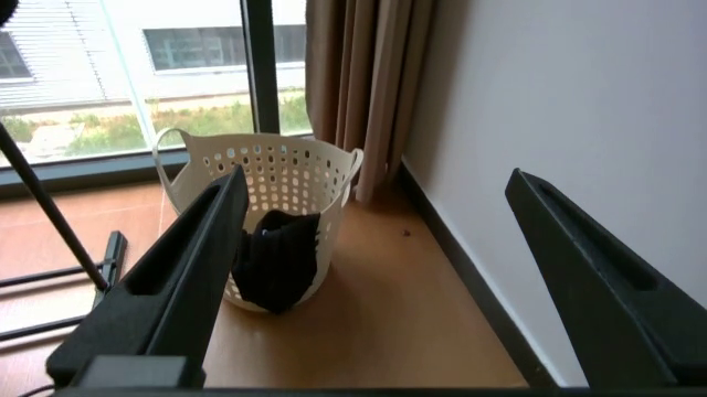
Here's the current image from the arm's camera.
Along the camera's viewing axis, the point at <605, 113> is 578 mm out.
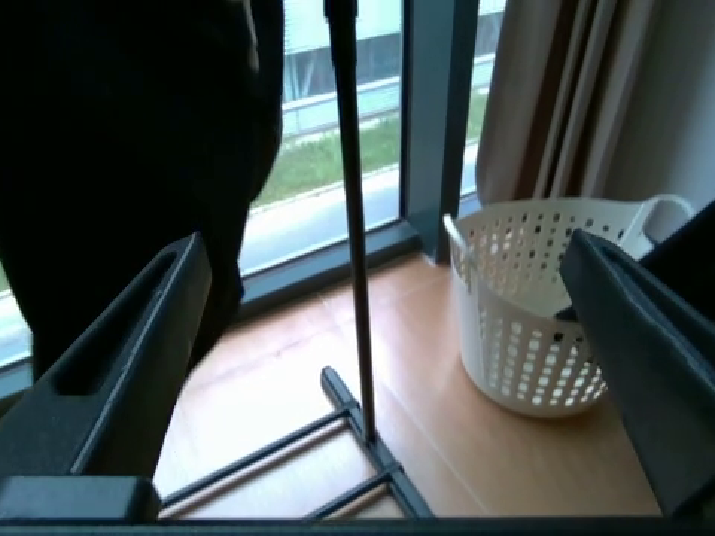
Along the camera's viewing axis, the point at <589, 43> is 1063 mm out.
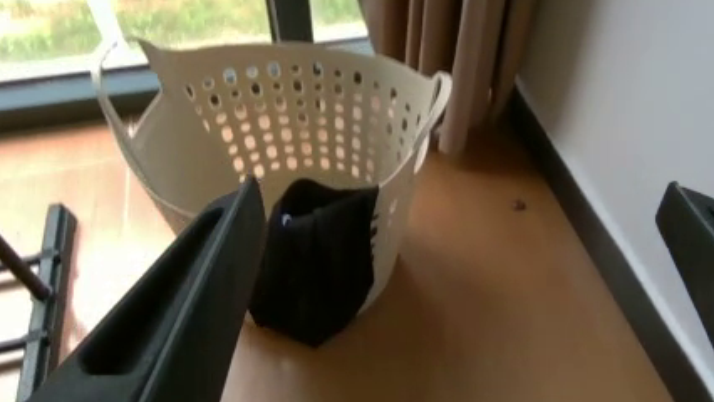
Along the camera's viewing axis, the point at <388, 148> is 883 mm out.
